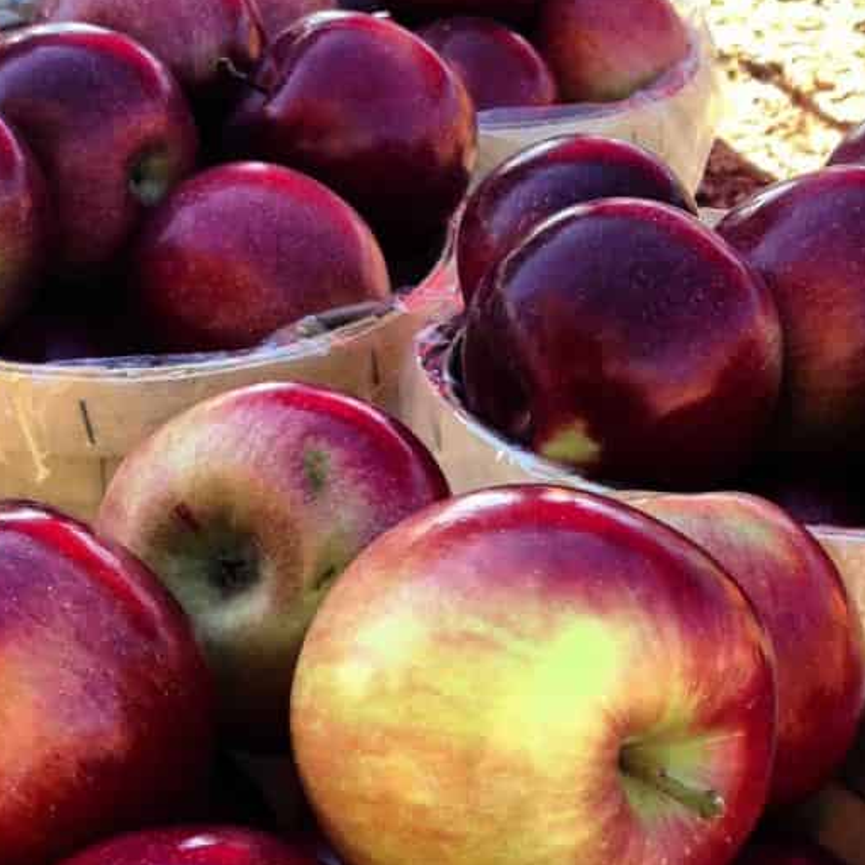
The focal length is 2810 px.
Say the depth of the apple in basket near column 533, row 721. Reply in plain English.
Estimated at 461 mm.
